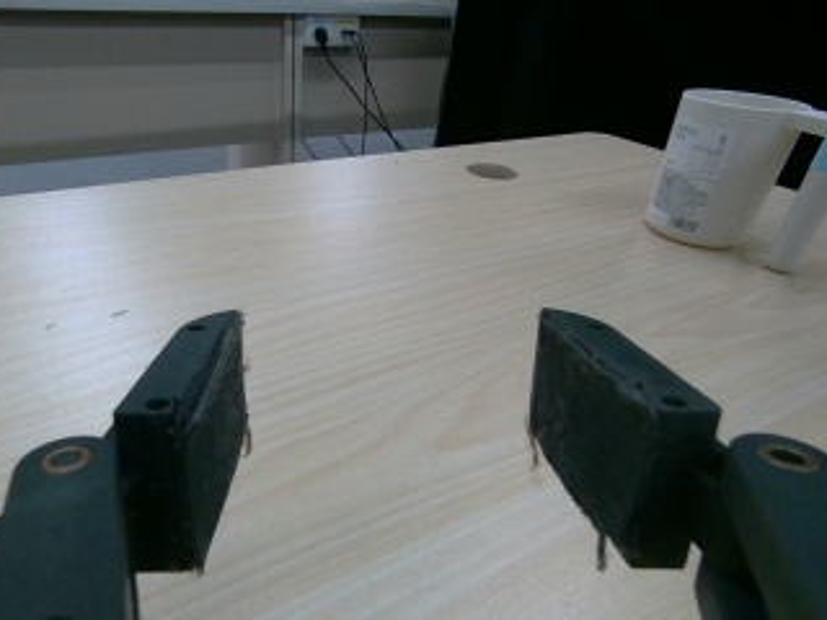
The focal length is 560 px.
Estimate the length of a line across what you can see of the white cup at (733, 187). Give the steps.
Physical size ~ 11.0 cm
Endpoints: (716, 246), (762, 96)
Apparent size = sqrt((762 - 716)**2 + (246 - 96)**2) = 157 px
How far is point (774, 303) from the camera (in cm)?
33.8
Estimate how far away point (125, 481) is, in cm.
7.0
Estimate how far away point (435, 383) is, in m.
0.255
